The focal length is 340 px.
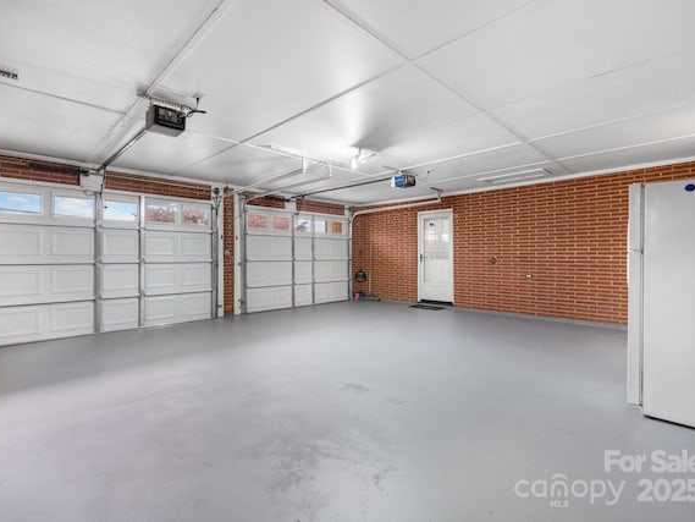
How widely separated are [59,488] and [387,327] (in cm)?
456

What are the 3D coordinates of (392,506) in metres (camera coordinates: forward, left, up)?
(1.62, -0.21, -1.18)

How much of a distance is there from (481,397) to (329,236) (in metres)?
6.46

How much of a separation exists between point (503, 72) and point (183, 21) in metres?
2.31

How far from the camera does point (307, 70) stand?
2.59 metres

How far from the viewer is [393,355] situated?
4113 millimetres

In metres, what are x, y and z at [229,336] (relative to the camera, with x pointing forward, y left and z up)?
(5.06, 1.81, -1.15)

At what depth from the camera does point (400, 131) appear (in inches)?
153

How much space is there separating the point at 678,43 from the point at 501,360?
3113 millimetres

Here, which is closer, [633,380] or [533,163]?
[633,380]

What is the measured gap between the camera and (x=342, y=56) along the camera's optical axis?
2416 mm

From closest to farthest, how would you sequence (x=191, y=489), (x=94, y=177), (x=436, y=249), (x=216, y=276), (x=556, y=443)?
(x=191, y=489) < (x=556, y=443) < (x=94, y=177) < (x=216, y=276) < (x=436, y=249)

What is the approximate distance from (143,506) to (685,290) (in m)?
3.72

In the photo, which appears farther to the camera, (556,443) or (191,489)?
(556,443)

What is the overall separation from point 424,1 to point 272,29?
3.08ft

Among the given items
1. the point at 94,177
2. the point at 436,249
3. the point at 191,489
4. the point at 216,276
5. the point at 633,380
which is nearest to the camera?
the point at 191,489

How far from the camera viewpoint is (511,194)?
6835 millimetres

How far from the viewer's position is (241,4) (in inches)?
75.0

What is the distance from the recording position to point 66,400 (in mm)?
2790

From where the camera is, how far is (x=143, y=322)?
574 centimetres

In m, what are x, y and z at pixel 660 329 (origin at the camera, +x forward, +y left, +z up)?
(2.61, -2.38, -0.52)

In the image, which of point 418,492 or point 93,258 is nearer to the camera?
point 418,492

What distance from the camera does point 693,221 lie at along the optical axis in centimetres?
250
